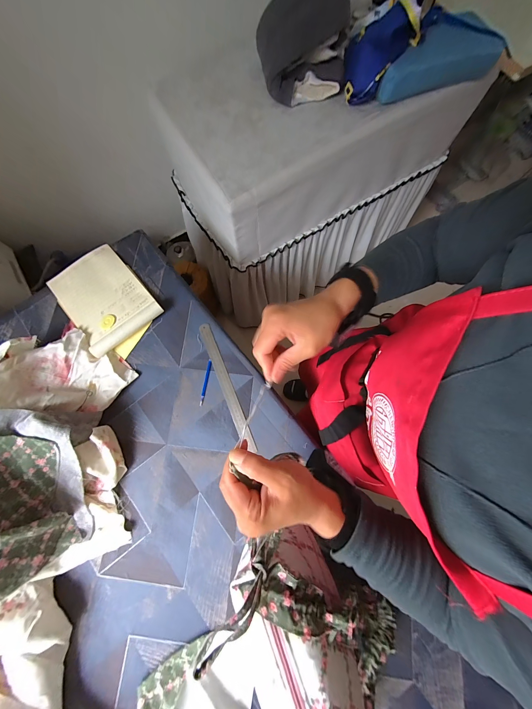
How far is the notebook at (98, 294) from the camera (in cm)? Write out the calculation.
Opposite edges: (79, 258), (130, 337)
True size across the line of sight: about 23.5 cm
Apparent size = sqrt((130 - 79)^2 + (337 - 258)^2) = 94 px
Focal length: about 250 px
Distance = focal length * true size / apparent size = 250 * 23.5 / 94 = 62.5 cm
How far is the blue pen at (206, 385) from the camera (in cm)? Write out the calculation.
Opposite edges: (210, 360), (200, 406)
True size across the line of sight: about 11.1 cm
Apparent size = sqrt((210 - 200)^2 + (406 - 360)^2) = 47 px
Distance = focal length * true size / apparent size = 250 * 11.1 / 47 = 59.0 cm
